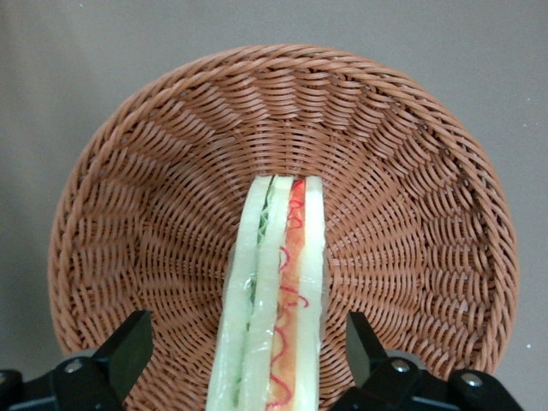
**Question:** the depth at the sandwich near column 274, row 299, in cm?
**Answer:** 16.7 cm

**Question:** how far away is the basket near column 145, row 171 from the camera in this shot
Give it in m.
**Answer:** 0.229 m

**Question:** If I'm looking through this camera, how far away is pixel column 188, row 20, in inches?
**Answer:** 9.4 in

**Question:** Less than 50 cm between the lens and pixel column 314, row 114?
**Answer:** yes

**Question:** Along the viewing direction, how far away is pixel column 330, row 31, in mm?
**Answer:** 240 mm

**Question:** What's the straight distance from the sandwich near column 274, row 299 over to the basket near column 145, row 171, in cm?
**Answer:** 13.1 cm

